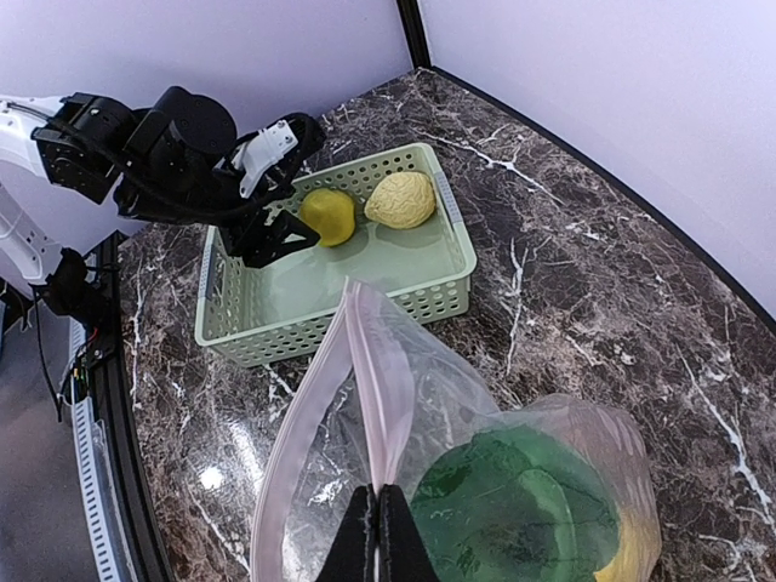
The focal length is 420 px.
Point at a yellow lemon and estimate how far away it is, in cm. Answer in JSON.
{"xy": [327, 211], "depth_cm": 48.4}
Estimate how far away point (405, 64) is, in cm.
79.0
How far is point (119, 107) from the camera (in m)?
0.280
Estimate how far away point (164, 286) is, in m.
0.591
